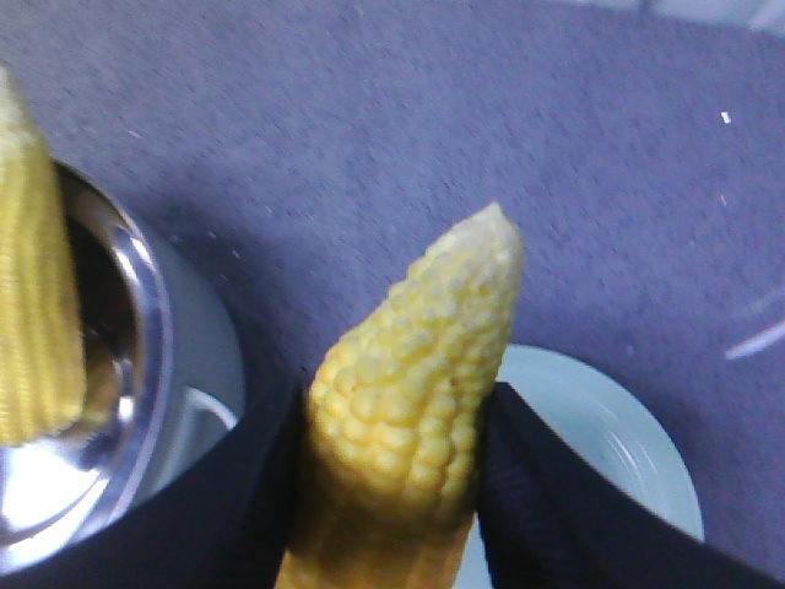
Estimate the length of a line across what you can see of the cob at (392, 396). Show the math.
Real span ≈ 3.0 cm
Endpoints: (313, 381), (481, 414)
Apparent span = sqrt((481 - 313)^2 + (414 - 381)^2) = 171 px
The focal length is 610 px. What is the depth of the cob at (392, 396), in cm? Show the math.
Distance = focal length * real span / apparent span = 610 * 3.0 / 171 = 10.7 cm
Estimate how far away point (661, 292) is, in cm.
40.4
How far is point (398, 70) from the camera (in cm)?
47.0
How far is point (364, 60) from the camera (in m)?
0.473
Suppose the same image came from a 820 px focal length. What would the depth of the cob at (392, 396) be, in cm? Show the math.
Distance = focal length * real span / apparent span = 820 * 3.0 / 171 = 14.4 cm
